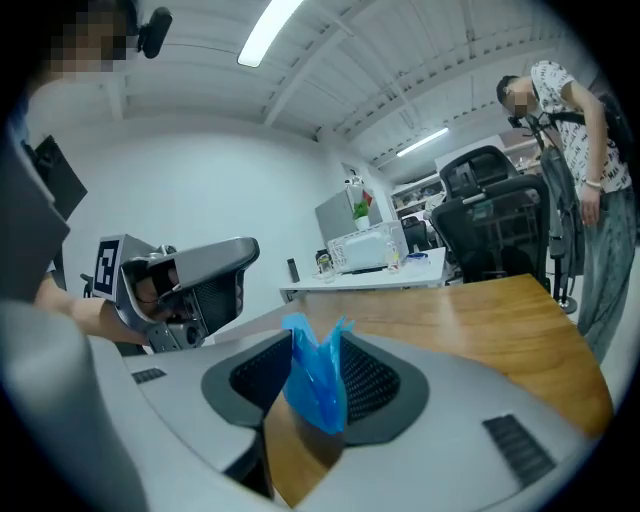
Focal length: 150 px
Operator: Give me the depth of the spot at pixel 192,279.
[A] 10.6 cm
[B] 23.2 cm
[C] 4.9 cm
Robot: [A]
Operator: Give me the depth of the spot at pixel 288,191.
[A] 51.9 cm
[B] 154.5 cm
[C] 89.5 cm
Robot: [B]
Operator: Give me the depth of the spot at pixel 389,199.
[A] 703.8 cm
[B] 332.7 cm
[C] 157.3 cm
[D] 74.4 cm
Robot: [B]
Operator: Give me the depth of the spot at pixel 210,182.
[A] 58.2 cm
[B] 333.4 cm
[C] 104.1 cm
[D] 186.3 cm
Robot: [C]
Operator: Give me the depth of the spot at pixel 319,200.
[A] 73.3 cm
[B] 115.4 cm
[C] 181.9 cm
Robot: [C]
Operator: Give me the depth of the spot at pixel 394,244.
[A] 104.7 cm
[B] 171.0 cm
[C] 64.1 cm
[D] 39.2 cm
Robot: [C]
